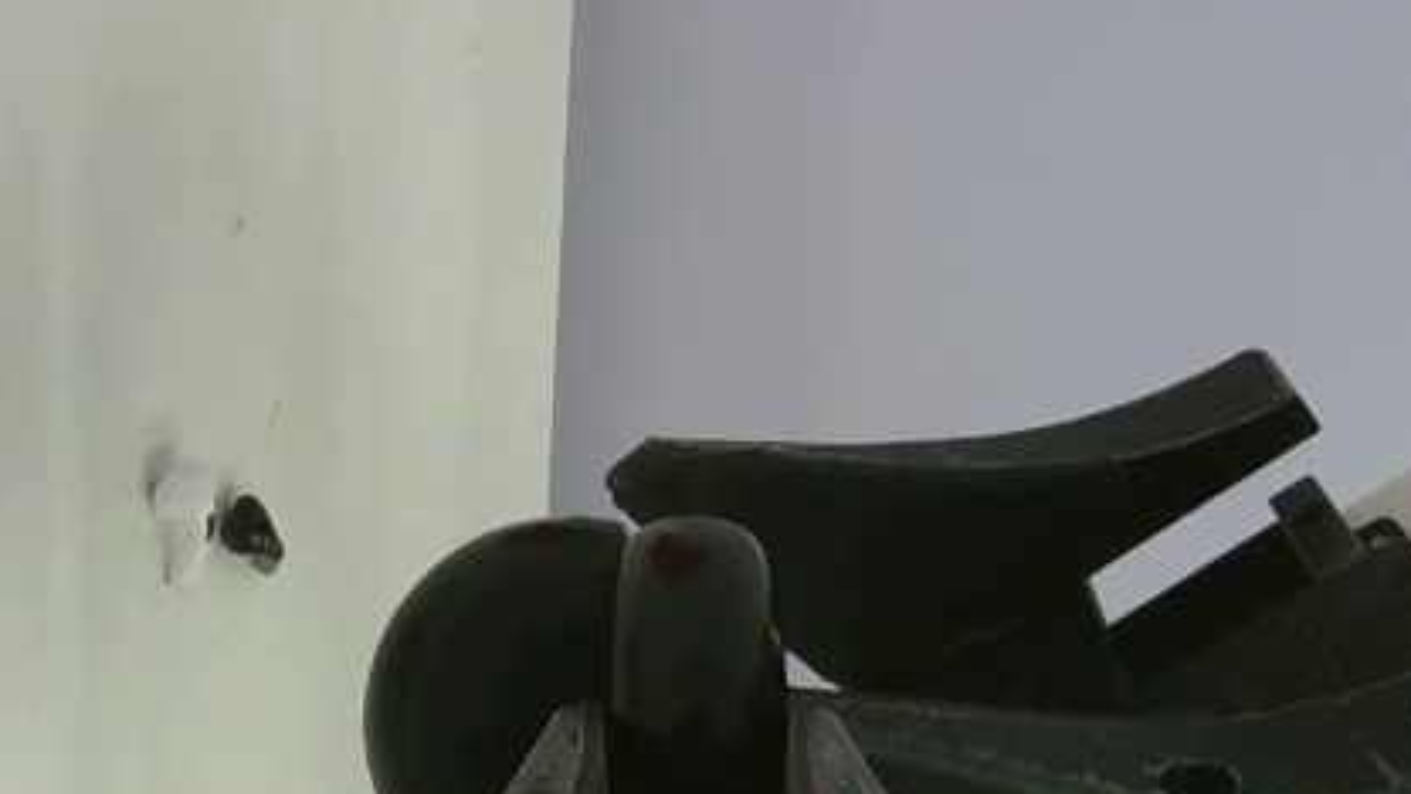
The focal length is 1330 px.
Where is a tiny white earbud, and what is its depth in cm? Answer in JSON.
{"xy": [181, 497], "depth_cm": 31.9}
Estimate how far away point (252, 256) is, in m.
0.36
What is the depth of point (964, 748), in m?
0.17
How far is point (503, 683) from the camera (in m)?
0.15
